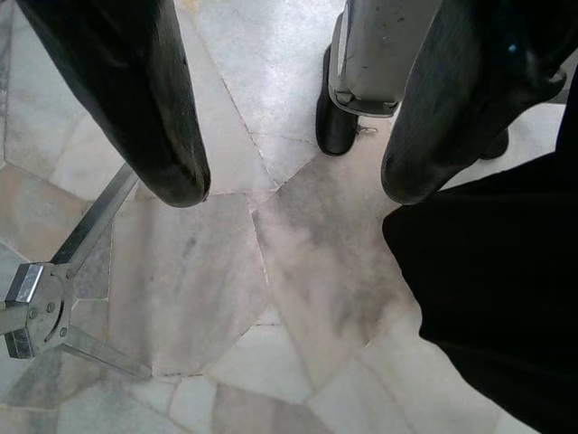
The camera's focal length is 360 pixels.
What's the depth of the spot at pixel column 325, row 155 in this frame? Use a full sentence.
In camera coordinates, the spot at pixel column 325, row 155 has a depth of 0.561 m.
Guess how far the spot at pixel column 253, row 136 is from the lens. Use a full sentence.
The z-distance from the camera to the spot at pixel column 253, row 136 is 0.557 m.
For my depth test, please say which of the spot at pixel column 500, row 110 and the spot at pixel column 245, row 270 is the farther object. Use a full sentence.
Comparing the spot at pixel column 245, row 270 and the spot at pixel column 500, row 110, the more distant object is the spot at pixel column 245, row 270.
